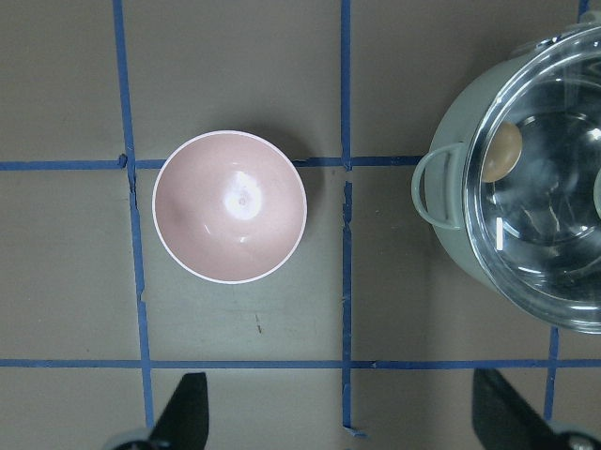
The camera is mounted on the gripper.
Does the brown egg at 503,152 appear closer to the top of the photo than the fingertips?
Yes.
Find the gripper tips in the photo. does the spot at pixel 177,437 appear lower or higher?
Lower.
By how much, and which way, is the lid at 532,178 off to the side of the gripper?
222 mm to the right.
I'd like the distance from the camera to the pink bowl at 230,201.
Approx. 488 mm.
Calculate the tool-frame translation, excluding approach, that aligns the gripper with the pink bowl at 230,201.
94 mm to the left and 51 mm up.
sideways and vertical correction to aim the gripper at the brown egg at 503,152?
175 mm to the right and 100 mm up.
